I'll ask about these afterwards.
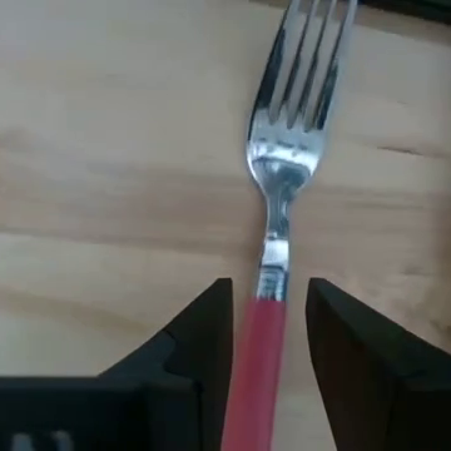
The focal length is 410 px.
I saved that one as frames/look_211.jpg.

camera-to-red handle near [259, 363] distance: 4.9 in.
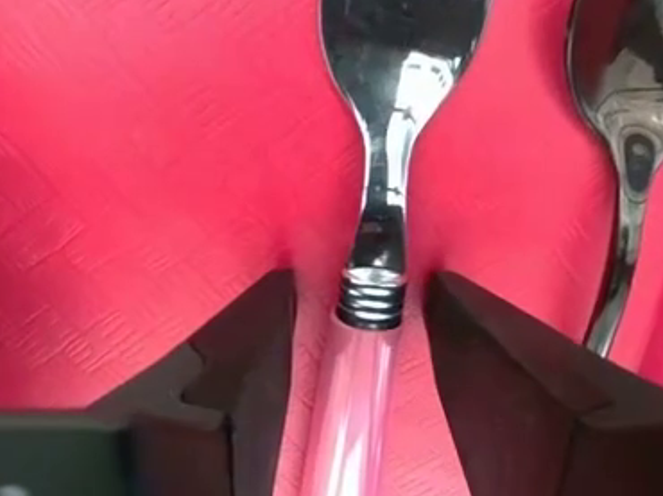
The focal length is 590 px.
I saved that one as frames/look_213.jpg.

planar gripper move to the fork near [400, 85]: 0.1 in right and 1.6 in up.
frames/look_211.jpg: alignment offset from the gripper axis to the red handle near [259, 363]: 0.0 in left and 1.1 in down.
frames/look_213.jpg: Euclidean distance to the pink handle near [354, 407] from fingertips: 0.8 in.
